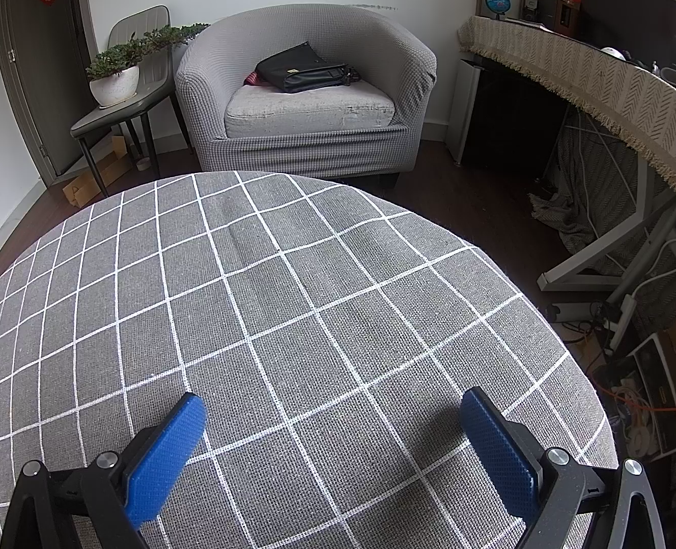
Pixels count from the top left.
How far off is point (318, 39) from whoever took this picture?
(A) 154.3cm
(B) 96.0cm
B
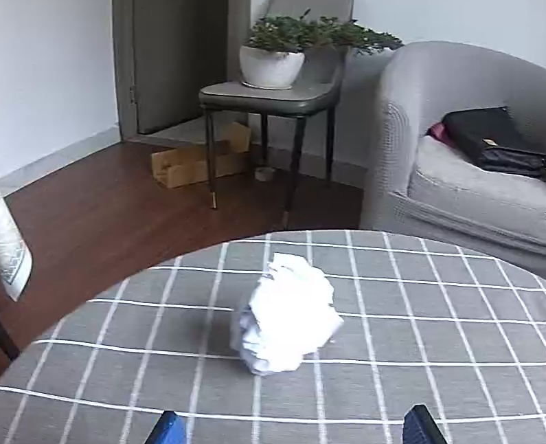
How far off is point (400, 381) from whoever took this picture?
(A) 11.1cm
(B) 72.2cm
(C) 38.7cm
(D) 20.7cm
D
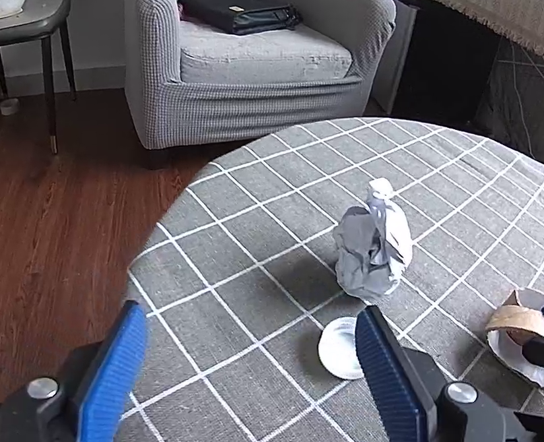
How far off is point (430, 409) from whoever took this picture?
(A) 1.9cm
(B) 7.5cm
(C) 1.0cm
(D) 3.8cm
B
